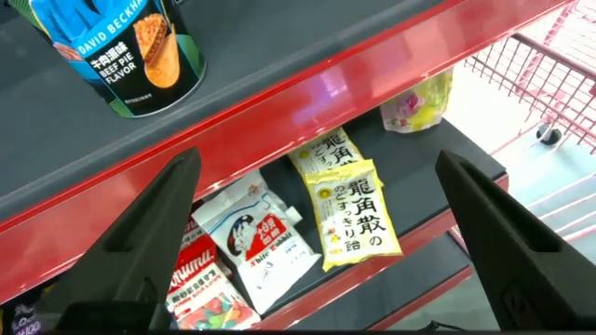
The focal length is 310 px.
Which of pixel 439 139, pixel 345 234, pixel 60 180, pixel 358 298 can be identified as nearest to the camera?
pixel 60 180

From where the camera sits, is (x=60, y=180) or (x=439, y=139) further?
(x=439, y=139)

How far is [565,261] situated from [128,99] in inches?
7.78

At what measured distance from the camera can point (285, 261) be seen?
52.5 cm

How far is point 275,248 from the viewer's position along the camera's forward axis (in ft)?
1.74

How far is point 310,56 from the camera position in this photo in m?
0.18

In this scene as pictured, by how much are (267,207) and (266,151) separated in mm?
377

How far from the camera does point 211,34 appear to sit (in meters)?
0.21

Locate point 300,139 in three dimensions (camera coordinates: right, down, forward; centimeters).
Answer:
(0.2, -2.2, 19.7)

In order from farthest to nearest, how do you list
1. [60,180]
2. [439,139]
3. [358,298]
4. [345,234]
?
[358,298]
[439,139]
[345,234]
[60,180]

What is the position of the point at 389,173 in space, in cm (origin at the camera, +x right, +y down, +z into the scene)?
(18.4, -0.1, 60.7)

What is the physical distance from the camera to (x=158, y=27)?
154mm

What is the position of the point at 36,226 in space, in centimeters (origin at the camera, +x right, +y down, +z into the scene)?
(-14.1, 2.9, 16.8)

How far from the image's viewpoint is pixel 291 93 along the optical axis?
0.18m

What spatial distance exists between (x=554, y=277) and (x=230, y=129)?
15.4cm

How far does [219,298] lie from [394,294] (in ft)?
1.76

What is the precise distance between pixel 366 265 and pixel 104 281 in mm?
507

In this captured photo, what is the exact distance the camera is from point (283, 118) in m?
0.19

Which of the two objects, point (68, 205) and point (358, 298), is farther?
point (358, 298)

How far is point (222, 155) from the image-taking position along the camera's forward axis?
0.605 ft

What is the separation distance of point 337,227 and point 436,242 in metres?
0.51

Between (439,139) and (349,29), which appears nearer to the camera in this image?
(349,29)

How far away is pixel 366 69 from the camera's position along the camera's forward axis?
19.2 cm
